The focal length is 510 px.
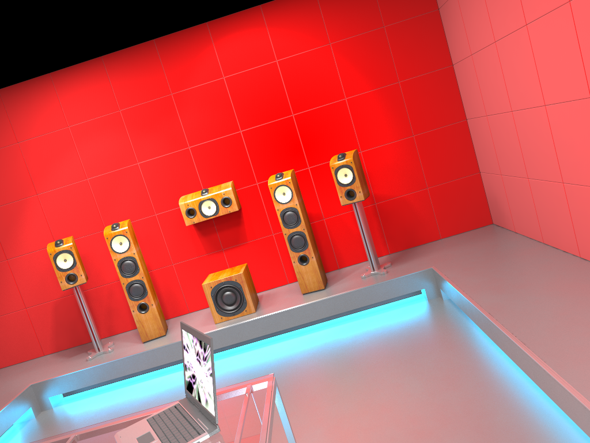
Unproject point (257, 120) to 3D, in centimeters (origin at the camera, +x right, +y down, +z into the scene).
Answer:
(-34, -92, 466)

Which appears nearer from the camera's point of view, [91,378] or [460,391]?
[460,391]

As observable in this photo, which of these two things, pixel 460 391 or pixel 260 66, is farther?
pixel 260 66

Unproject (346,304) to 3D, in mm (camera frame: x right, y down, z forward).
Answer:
(412, 660, 4078)

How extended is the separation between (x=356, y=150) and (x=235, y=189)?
47.2 inches

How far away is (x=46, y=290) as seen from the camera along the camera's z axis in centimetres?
491

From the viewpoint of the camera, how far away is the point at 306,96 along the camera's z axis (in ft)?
15.2

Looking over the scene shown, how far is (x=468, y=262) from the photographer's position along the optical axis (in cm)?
389

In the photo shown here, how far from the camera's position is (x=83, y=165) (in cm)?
474

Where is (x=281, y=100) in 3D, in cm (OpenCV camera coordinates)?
(-12, -110, 464)

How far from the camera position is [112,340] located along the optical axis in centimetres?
481

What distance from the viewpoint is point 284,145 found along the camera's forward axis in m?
4.69

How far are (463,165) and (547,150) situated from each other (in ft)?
4.61

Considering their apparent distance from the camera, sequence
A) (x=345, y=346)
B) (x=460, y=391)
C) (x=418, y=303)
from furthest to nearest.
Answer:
(x=418, y=303) → (x=345, y=346) → (x=460, y=391)

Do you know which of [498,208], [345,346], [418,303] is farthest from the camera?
[498,208]

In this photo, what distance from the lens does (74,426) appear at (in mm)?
3735

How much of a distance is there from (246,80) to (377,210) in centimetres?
169

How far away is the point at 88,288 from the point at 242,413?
3.73 m

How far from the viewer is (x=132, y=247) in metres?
4.29

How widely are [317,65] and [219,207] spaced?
5.07ft

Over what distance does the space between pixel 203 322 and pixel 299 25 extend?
108 inches

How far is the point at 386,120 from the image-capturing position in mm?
4649

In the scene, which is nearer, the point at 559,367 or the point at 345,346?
the point at 559,367
